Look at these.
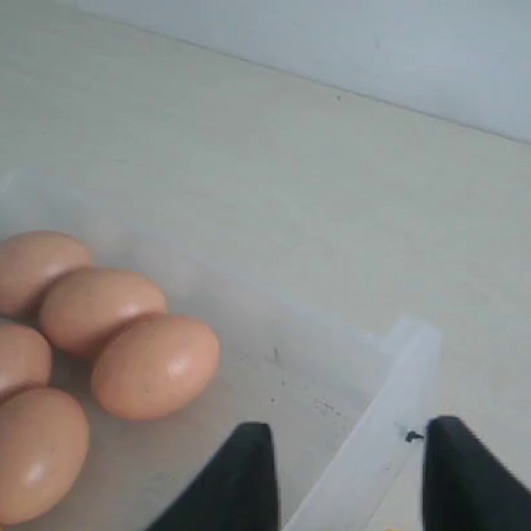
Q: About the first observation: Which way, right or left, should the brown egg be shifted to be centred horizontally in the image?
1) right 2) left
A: 1
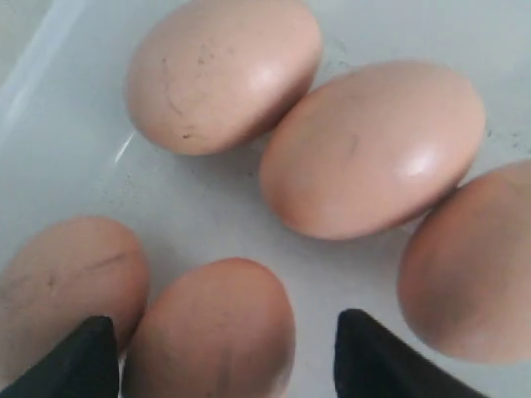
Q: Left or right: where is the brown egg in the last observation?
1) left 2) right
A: 2
